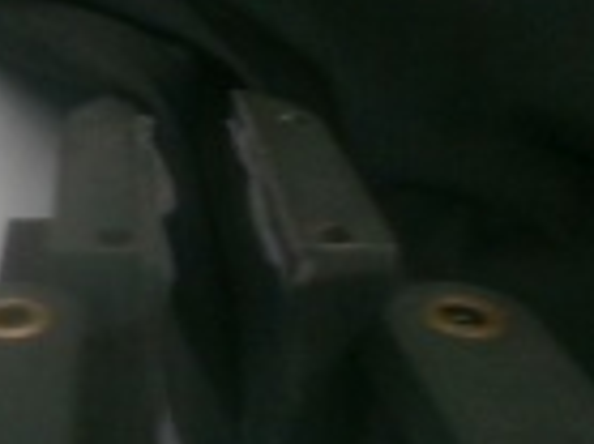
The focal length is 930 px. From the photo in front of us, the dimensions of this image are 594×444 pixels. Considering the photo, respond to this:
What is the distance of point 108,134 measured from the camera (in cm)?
9.5

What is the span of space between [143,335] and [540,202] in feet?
0.336

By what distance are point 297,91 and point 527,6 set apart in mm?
44

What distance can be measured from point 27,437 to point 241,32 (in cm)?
10.1

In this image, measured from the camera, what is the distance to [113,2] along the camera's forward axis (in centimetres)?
13.6

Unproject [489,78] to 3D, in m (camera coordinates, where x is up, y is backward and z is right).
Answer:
(0.024, -0.162, 0.031)

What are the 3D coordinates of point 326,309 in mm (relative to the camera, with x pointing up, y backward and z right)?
(-7, -78, 2)

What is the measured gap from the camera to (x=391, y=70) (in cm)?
15.7

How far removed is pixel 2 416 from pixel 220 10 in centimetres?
10.0

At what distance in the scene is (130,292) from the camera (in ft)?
0.253

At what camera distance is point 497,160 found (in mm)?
162

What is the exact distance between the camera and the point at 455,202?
158 mm

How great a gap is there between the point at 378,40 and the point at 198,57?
0.033m

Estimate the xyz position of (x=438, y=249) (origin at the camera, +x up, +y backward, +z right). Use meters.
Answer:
(-0.004, -0.151, 0.020)

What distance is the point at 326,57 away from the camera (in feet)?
0.500

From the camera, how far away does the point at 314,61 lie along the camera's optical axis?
0.151 metres

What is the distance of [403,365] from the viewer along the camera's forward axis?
7.1cm
